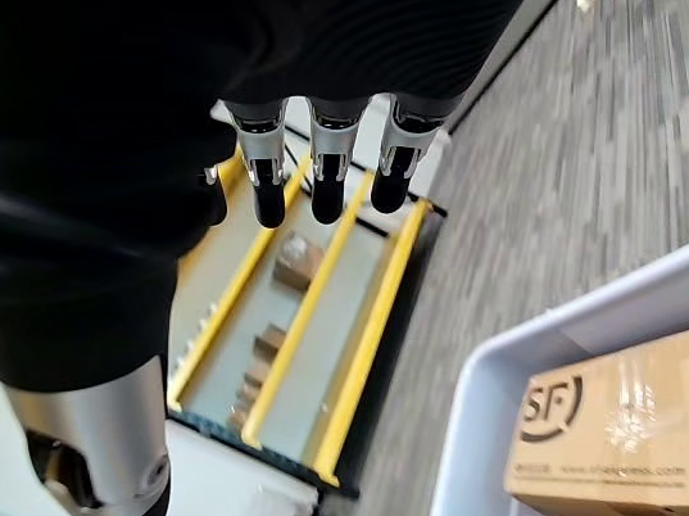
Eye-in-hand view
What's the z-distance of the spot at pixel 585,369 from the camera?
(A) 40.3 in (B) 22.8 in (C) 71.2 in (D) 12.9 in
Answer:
(D)
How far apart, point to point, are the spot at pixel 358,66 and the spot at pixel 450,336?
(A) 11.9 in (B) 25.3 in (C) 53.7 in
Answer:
(C)
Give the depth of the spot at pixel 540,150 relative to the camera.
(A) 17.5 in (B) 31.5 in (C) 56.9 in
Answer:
(C)
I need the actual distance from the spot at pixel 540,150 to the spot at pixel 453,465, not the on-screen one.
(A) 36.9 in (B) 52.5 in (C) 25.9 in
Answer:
(B)
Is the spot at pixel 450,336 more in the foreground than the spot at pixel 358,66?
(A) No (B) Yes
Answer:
(A)
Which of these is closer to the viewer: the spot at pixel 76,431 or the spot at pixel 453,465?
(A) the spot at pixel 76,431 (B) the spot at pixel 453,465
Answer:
(A)
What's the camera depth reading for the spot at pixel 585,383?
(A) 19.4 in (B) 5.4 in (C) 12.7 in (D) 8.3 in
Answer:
(C)
